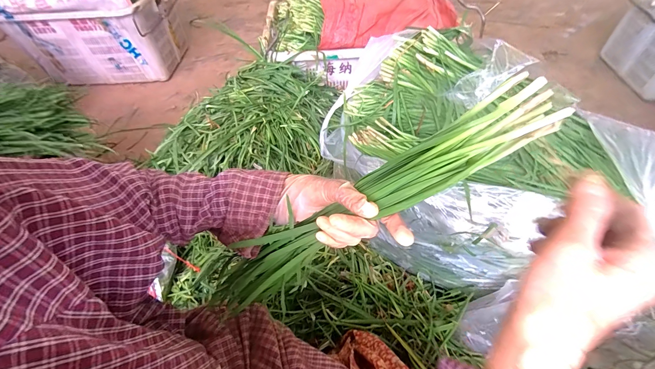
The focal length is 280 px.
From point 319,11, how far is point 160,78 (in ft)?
3.324

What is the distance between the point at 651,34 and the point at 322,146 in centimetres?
158.4

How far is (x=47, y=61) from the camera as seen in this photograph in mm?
1410

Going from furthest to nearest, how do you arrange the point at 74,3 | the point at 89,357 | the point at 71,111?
1. the point at 74,3
2. the point at 71,111
3. the point at 89,357

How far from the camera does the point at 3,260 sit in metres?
0.158

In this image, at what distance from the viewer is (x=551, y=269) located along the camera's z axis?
0.171m

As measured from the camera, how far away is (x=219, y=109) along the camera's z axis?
0.805 metres

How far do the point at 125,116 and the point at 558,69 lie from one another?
2180 millimetres

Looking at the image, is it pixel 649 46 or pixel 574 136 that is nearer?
pixel 574 136

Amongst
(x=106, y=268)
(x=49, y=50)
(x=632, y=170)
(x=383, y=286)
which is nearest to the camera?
(x=106, y=268)

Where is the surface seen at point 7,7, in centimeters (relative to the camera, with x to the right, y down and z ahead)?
(-134.4, -74.4, 116.9)

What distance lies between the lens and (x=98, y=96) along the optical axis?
1448mm

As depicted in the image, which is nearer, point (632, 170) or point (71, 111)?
point (632, 170)

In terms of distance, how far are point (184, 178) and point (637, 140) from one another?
0.664 metres

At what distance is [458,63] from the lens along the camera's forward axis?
55.0 centimetres

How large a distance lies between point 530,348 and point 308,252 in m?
0.224

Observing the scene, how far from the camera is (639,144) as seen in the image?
41.8 cm

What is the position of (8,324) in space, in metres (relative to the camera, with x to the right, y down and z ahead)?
(-0.167, 0.073, 0.146)

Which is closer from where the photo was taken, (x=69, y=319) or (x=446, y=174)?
(x=69, y=319)

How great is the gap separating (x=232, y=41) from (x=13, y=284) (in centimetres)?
187.4

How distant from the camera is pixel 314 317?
2.305 feet

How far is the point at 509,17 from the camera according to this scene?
1813 mm

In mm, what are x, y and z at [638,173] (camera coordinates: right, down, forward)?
(430, -15, 384)
